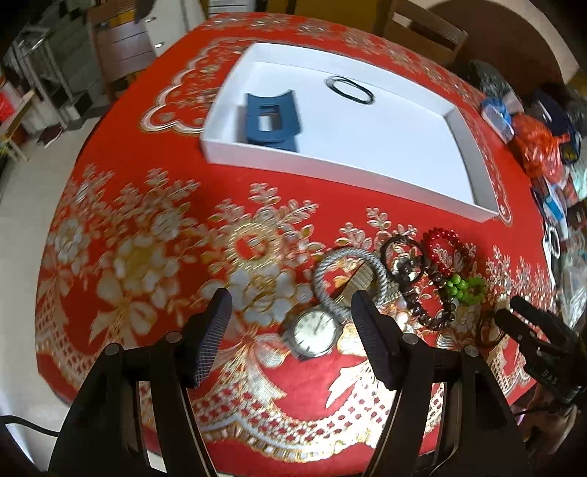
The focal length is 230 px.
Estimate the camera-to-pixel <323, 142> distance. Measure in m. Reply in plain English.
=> Pixel <323, 142> appears at a camera distance of 0.210 m.
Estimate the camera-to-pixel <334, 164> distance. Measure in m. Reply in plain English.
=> Pixel <334, 164> appears at a camera distance of 0.169 m.
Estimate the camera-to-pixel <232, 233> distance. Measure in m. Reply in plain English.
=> Pixel <232, 233> appears at a camera distance of 0.171 m.
